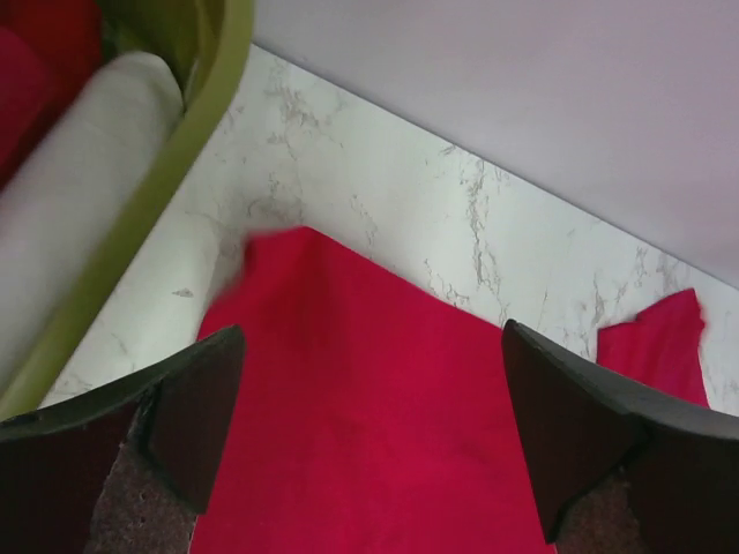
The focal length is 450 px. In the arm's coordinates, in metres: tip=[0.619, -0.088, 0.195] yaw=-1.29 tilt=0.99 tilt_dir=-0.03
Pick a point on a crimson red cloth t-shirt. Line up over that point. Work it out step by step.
Crimson red cloth t-shirt: at (373, 441)
Going straight down, the gripper lands at: (266, 317)
Error right in the picture: about 0.081 m
Error up in the picture: about -0.096 m
Picture right, in the arm's axes = (cos(yaw), sin(yaw)) = (cos(-1.29), sin(-1.29)) = (0.277, -0.961)
Picture up, in the arm's axes = (-sin(yaw), cos(yaw)) = (0.961, 0.277)
Move = error right * picture right + error up * picture up = 0.081 * (0.277, -0.961) + (-0.096) * (0.961, 0.277) = (-0.070, -0.104) m
Goal = tip + move = (0.619, -0.088) + (-0.070, -0.104) = (0.549, -0.192) m
Distance to move = sqrt((-0.070)^2 + (-0.104)^2) = 0.125 m
Lined up before moving (within 0.02 m)? 0.125 >= 0.02, so no
